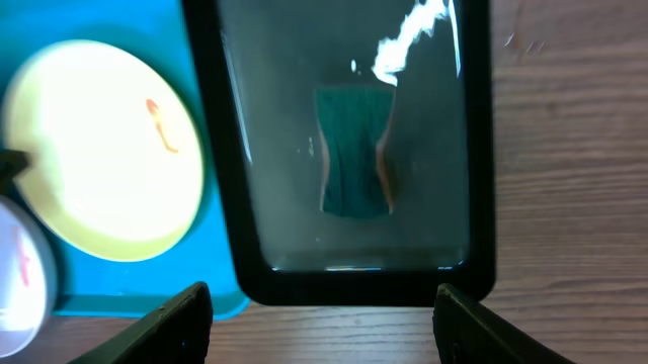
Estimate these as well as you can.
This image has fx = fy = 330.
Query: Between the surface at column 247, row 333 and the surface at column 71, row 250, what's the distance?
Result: 0.202 meters
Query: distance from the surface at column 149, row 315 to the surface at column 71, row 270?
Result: 0.358 meters
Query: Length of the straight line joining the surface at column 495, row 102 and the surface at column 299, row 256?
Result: 0.192 meters
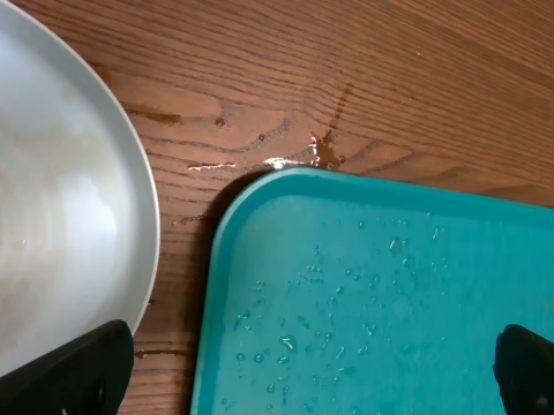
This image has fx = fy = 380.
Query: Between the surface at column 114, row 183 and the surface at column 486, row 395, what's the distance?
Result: 0.309 meters
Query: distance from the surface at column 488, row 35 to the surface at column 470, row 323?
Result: 0.221 meters
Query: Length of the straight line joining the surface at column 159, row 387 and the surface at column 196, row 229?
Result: 0.083 meters
